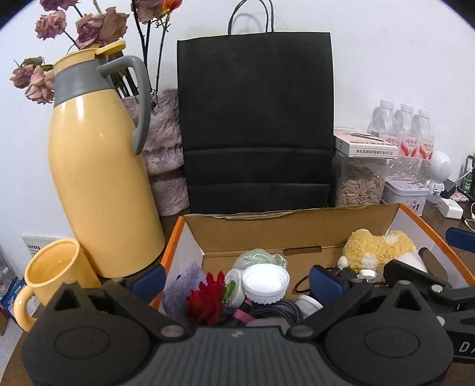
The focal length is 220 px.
Hey, how wide's the white lid at column 264, row 282?
Measured across, the white lid at column 264, row 282 comes to 0.039 m.
Range to the yellow thermos jug at column 96, row 144?
Looking through the camera, the yellow thermos jug at column 96, row 144 is about 0.206 m away.
From the camera, how far is the white lid at column 264, row 282?
In this image, the depth of the white lid at column 264, row 282 is roughly 0.179 m.
